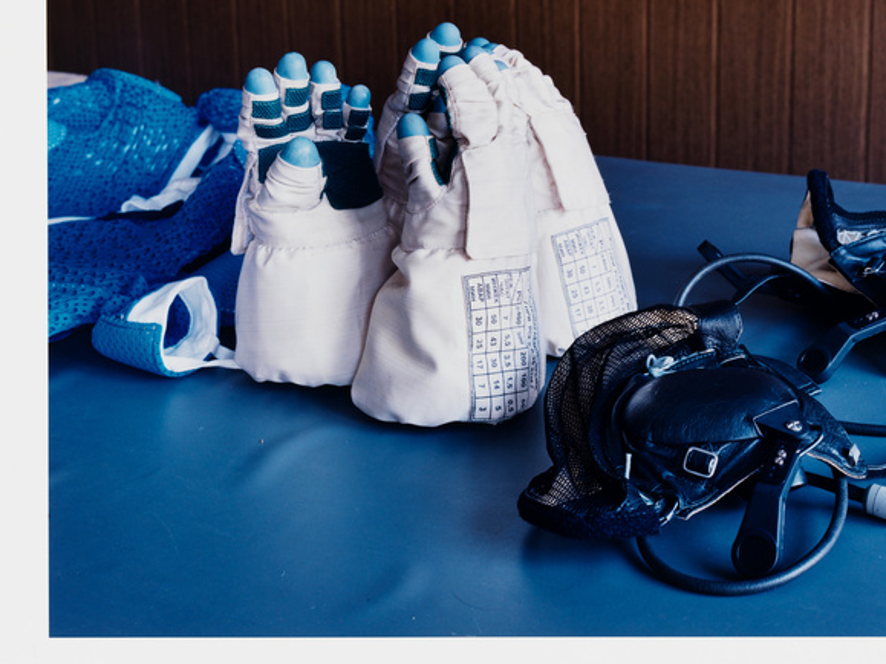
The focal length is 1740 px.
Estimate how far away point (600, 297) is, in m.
1.654
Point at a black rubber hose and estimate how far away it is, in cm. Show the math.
Location: (750, 583)
Endpoints: (661, 580), (840, 533)
Apparent size = √((840 − 661)² + (580 − 533)²) = 185 px
Actual size ≈ 13.9 cm
Depth = focal length × actual size ÷ apparent size = 1740 × 13.9 ÷ 185 = 130.7 cm
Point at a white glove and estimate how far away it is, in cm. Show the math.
Location: (458, 266)
Endpoints: (443, 423), (485, 55)
Apparent size = √((485 − 443)² + (423 − 55)²) = 370 px
Actual size ≈ 32.2 cm
Depth = focal length × actual size ÷ apparent size = 1740 × 32.2 ÷ 370 = 151.4 cm
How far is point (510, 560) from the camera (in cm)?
134.1
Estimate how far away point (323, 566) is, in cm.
133.6
